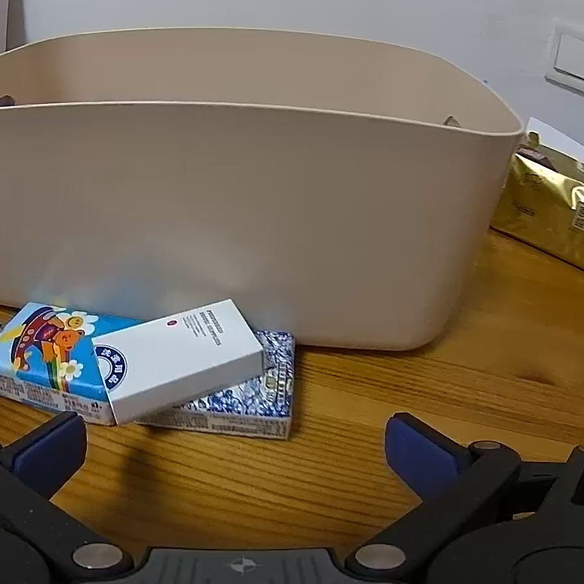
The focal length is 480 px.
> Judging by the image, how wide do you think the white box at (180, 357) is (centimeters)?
3.3cm
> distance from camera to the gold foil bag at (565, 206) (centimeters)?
27.5cm
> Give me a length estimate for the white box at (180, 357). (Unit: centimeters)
5.8cm
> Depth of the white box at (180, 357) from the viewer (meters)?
0.171m
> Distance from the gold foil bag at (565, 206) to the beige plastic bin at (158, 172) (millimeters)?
279mm
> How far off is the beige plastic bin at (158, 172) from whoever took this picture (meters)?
0.159m
